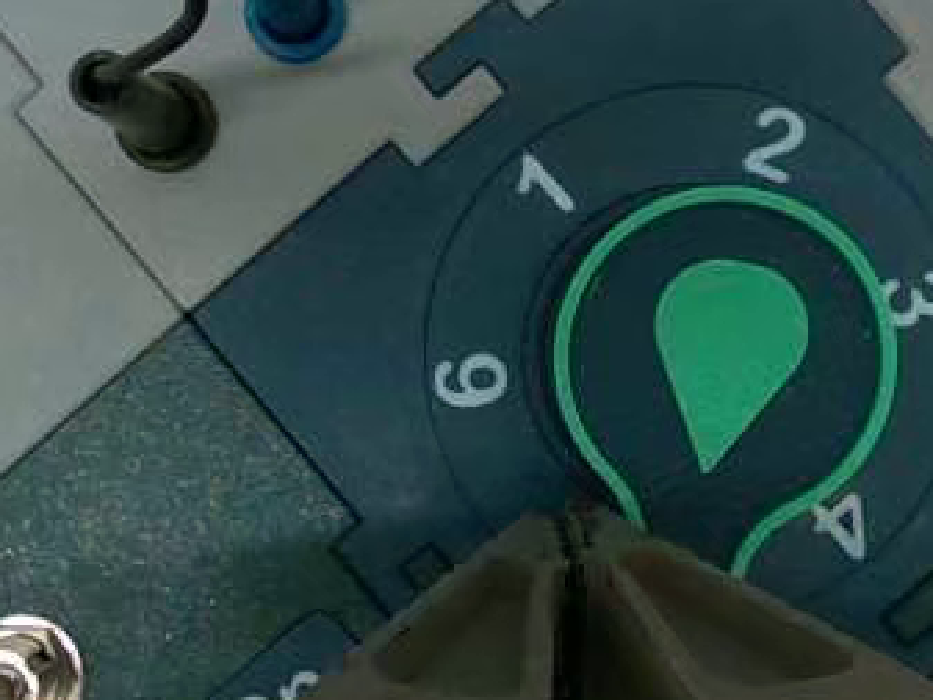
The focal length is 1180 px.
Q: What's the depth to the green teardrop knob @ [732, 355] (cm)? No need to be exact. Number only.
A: 14
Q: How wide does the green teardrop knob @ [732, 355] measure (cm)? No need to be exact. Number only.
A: 4
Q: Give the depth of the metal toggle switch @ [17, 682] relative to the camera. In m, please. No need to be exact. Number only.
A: 0.15
